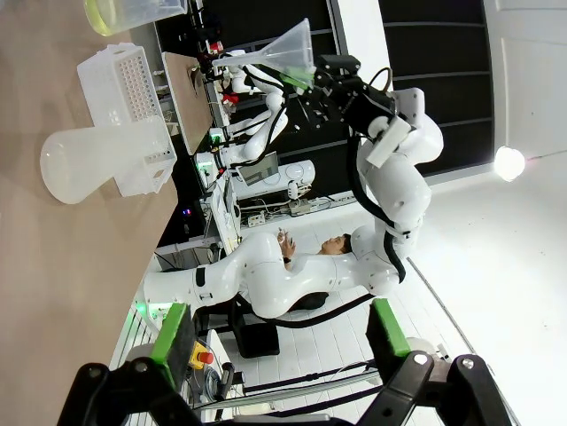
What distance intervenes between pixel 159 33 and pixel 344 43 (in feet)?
8.350

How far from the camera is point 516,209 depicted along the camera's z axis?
3.837 meters

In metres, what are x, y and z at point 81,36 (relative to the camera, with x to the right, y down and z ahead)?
(-0.376, -0.341, 0.451)

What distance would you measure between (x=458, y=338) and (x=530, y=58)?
4248mm

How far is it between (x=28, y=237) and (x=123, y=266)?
0.230 metres

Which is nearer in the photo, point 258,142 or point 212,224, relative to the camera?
point 258,142

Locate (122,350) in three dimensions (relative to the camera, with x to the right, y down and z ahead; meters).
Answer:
(-0.367, 0.303, 0.636)

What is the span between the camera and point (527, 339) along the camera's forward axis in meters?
2.162

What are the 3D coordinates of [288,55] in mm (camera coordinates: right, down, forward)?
(9, -217, 391)

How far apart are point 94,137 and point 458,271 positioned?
3658 millimetres

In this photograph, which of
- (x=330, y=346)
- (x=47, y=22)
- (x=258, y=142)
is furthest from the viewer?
(x=330, y=346)

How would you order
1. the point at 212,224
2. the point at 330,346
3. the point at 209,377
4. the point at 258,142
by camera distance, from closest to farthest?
the point at 209,377 < the point at 258,142 < the point at 212,224 < the point at 330,346

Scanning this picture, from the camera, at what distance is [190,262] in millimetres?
3589

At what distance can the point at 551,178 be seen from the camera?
12.489 feet

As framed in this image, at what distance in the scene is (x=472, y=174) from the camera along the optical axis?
499.4 cm

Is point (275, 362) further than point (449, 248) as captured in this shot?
No

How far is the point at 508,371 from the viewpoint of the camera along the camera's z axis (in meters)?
1.989

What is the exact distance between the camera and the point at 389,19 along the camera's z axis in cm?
382.6

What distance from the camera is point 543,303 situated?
240.3cm

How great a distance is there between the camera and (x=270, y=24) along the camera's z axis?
3944 mm

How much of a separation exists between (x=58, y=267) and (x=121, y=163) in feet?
0.512

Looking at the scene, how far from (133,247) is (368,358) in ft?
8.398

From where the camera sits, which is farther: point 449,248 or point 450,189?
point 450,189
